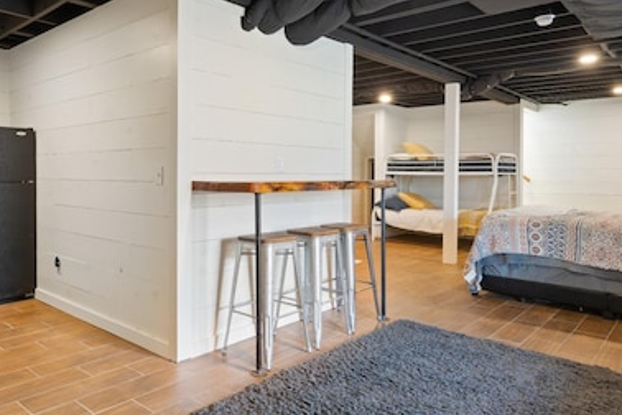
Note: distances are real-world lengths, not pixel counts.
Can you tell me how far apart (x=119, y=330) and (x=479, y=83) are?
527cm

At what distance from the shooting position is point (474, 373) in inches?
118

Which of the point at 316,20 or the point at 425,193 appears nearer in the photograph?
the point at 316,20

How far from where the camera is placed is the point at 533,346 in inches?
138

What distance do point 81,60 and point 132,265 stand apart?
1.71m

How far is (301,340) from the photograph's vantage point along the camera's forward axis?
353 cm

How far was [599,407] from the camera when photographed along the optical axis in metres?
2.63

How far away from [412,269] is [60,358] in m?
4.22

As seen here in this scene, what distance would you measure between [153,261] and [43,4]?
218 centimetres

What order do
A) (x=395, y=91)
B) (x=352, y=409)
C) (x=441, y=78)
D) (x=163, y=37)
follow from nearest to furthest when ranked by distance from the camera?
(x=352, y=409), (x=163, y=37), (x=441, y=78), (x=395, y=91)

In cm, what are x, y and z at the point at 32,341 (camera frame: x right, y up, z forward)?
(-195, -93, 327)

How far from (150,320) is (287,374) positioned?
3.32ft

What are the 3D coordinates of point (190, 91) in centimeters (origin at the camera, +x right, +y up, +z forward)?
(-77, 74, 296)

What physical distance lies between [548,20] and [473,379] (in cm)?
280

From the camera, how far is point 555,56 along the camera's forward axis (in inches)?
212

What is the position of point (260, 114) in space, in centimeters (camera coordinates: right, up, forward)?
(-38, 70, 351)

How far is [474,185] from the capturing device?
8972 millimetres

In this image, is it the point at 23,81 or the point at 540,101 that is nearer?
the point at 23,81

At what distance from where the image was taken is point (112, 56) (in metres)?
3.33

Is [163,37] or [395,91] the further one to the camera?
[395,91]

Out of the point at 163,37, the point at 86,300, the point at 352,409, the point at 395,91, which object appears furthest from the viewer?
the point at 395,91

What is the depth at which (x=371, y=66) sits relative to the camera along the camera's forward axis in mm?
6230

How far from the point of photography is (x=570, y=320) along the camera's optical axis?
418 cm
